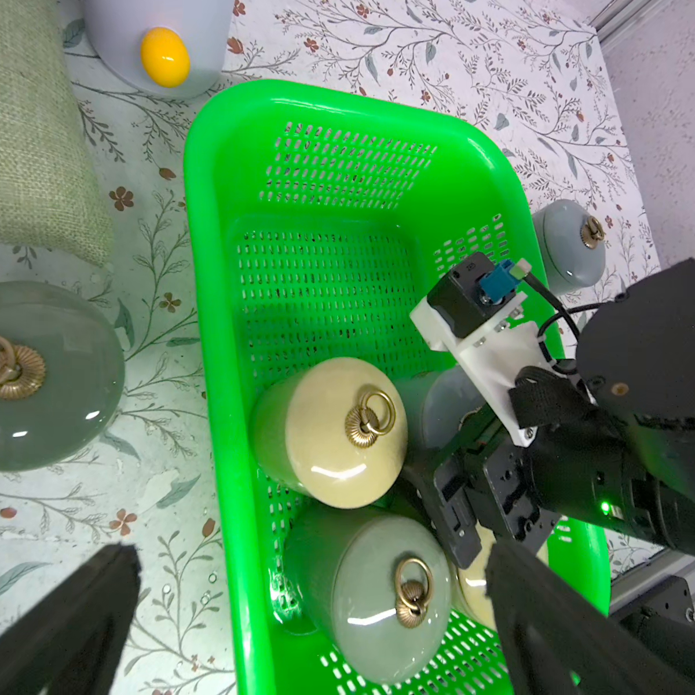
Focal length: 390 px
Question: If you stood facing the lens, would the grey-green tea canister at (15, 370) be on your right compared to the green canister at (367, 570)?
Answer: Yes.

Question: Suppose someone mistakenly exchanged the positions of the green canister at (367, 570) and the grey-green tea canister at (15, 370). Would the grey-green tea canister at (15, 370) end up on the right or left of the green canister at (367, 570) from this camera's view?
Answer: Right.

